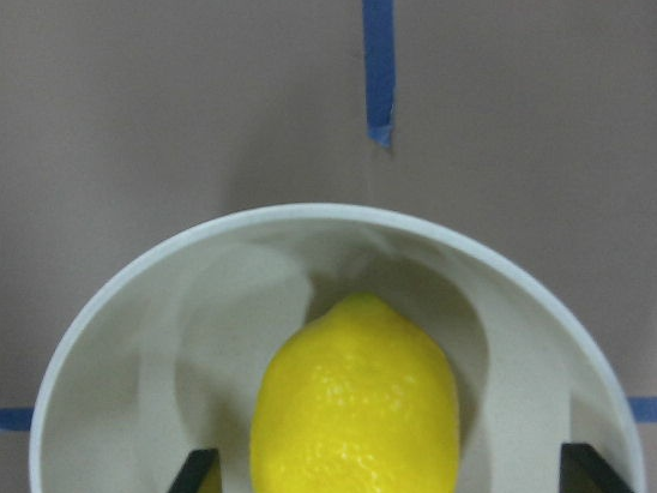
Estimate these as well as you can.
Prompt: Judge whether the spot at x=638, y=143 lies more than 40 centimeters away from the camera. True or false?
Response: false

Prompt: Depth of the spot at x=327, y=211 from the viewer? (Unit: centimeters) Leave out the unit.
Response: 11.6

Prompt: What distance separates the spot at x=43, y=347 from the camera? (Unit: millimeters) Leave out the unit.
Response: 217

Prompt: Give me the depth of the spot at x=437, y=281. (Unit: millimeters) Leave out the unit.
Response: 184

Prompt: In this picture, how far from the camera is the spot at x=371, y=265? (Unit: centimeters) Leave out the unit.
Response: 18.6

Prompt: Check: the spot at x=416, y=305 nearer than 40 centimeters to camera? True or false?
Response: true

